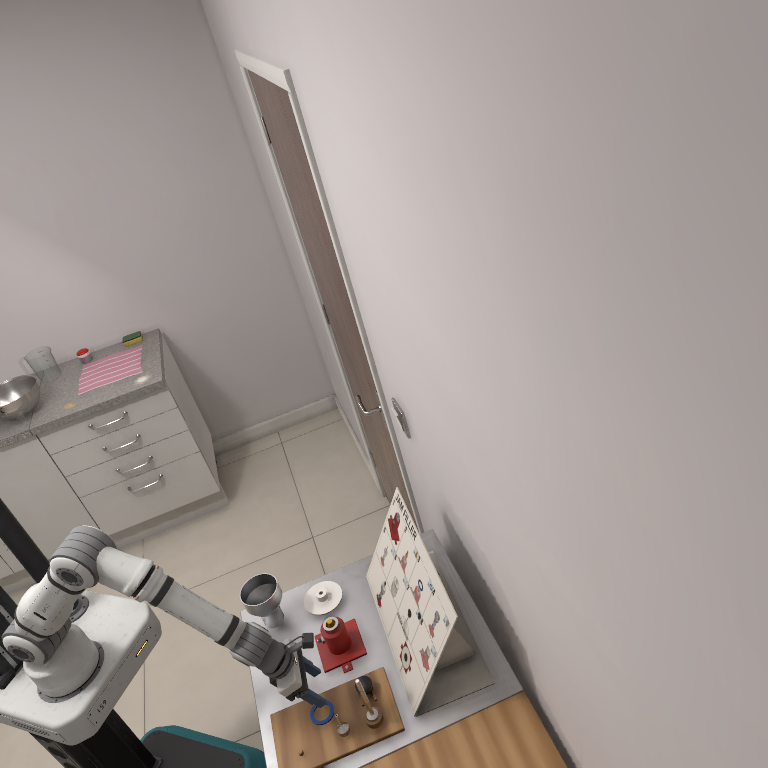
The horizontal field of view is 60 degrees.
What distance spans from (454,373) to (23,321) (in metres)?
2.866

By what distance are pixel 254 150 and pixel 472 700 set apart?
252.3cm

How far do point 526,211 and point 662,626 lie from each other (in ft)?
1.406

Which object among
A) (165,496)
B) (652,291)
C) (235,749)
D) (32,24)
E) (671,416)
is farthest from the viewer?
(165,496)

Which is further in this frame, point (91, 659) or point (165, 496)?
point (165, 496)

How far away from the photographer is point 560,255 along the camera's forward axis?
573mm

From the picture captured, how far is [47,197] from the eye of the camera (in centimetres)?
300.6

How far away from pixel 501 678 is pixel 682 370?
47.44 inches

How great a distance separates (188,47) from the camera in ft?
9.516

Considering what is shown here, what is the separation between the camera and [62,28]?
2731 mm

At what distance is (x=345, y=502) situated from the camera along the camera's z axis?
3318 millimetres

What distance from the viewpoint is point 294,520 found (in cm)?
329.8

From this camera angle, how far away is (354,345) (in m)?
2.217

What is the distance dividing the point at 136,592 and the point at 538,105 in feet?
3.735

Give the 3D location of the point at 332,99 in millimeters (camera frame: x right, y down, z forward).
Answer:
(-91, -505, 1176)

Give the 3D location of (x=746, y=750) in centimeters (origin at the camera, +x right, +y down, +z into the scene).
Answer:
(32.0, 32.4, 58.6)

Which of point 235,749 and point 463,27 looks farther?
point 235,749

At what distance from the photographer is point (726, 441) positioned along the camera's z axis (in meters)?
0.446

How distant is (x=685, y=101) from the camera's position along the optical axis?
366 millimetres

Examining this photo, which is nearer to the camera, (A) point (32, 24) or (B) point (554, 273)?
(B) point (554, 273)

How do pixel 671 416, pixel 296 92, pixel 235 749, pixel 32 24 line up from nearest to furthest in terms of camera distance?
1. pixel 671 416
2. pixel 296 92
3. pixel 235 749
4. pixel 32 24

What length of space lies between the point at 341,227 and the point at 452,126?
2.987 feet

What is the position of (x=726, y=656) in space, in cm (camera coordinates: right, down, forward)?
(28.8, 22.9, 55.7)
